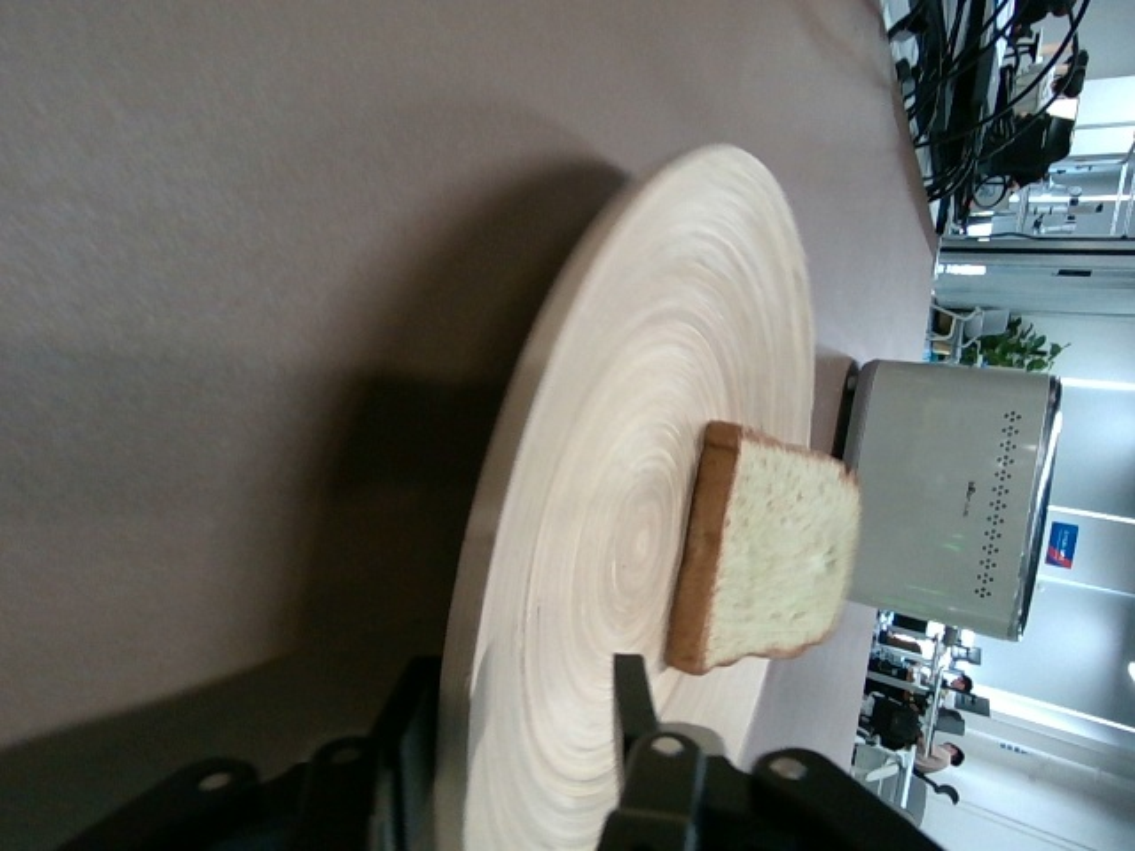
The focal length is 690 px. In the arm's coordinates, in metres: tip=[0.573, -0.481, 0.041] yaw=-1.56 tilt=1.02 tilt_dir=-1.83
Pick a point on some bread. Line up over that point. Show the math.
Bread: pixel (774, 506)
Going straight down, the gripper lands at: (500, 680)
Error right in the image ≈ 0.188 m
Error up in the image ≈ -0.023 m (measured parallel to the ground, though from here the point appears above the landing spot)
Image right, in the arm's axes = (cos(yaw), sin(yaw)) = (cos(-1.56), sin(-1.56)) = (0.011, -1.000)
Image up, in the arm's axes = (-sin(yaw), cos(yaw)) = (1.000, 0.011)
Move = error right × image right + error up × image up = 0.188 × (0.011, -1.000) + (-0.023) × (1.000, 0.011) = (-0.021, -0.188) m
New position = tip + move = (0.573, -0.481) + (-0.021, -0.188) = (0.552, -0.669) m
Length of the move = √((-0.021)² + (-0.188)²) = 0.189 m
Already lined up (within 0.02 m)? 0.189 ≥ 0.02, so no
